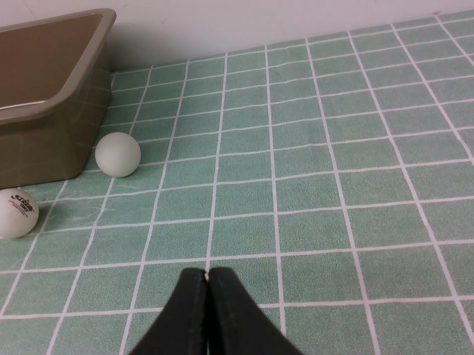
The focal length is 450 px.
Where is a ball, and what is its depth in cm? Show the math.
Location: (118, 152)
Edge pixels: (101, 138), (134, 170)
Apparent size = sqrt((134 - 101)^2 + (170 - 138)^2) = 46 px
Physical size ≈ 3.9 cm
Distance from the camera = focal length * physical size / apparent size = 450 * 3.9 / 46 = 38.2 cm
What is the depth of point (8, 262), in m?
0.35
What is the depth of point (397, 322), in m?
0.24
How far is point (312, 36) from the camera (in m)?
0.54
